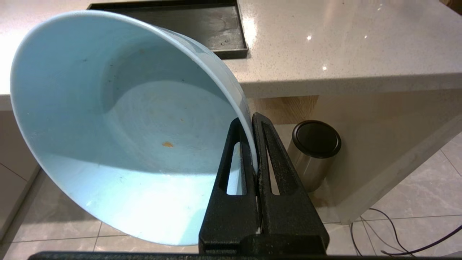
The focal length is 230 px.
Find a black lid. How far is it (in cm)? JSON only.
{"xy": [316, 140], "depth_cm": 97.7}
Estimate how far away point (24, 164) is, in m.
1.067
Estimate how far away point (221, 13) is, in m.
0.541
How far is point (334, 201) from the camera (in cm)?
111.0
